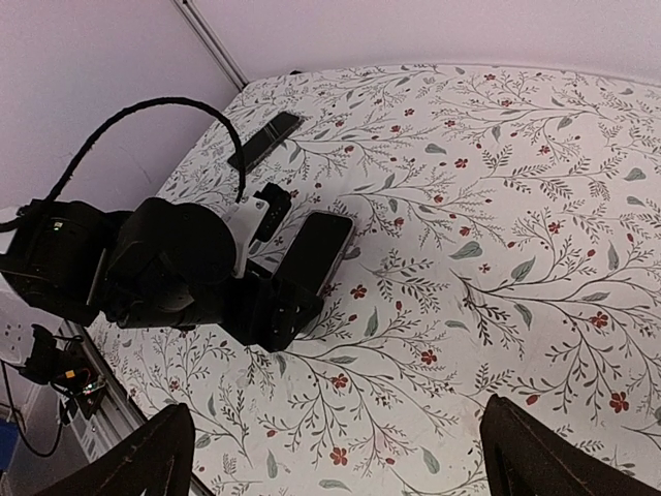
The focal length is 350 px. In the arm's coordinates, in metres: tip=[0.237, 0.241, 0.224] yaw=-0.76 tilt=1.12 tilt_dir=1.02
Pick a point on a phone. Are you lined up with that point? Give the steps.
Phone: pixel (315, 253)
Spot straight below the gripper: (441, 448)
Gap right in the image ≈ -0.108 m
Gap up in the image ≈ 0.221 m
Image right, in the arm's axes = (cos(yaw), sin(yaw)) = (cos(-0.76), sin(-0.76)) = (0.725, -0.689)
Image up, in the arm's axes = (-sin(yaw), cos(yaw)) = (0.689, 0.725)
Move = gap right * image right + gap up * image up = -0.108 * (0.725, -0.689) + 0.221 * (0.689, 0.725) = (0.074, 0.235) m
New position = tip + move = (0.237, 0.241) + (0.074, 0.235) = (0.311, 0.476) m
Distance to move = sqrt(0.074^2 + 0.235^2) = 0.246 m
Lined up (within 0.02 m)? 0.246 >= 0.02, so no
